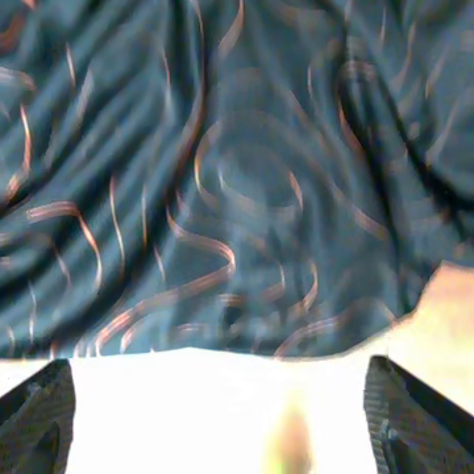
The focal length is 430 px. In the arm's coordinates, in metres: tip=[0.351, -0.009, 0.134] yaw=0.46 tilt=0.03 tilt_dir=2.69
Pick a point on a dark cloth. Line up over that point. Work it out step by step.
Dark cloth: at (112, 177)
Where the gripper would land: (223, 193)
Gap right in the image ≈ -0.059 m
Gap up in the image ≈ 0.008 m
Image right, in the arm's axes = (cos(yaw), sin(yaw)) = (cos(0.46), sin(0.46)) = (0.896, 0.444)
Image up, in the arm's axes = (-sin(yaw), cos(yaw)) = (-0.444, 0.896)
Move = gap right · image right + gap up · image up = -0.059 · (0.896, 0.444) + 0.008 · (-0.444, 0.896) = (-0.056, -0.019) m
Target = tip + move = (0.351, -0.009) + (-0.056, -0.019) = (0.295, -0.028) m
Distance to move = √((-0.056)² + (-0.019)²) = 0.059 m
Lined up before moving (within 0.02 m)? 0.059 ≥ 0.02, so no
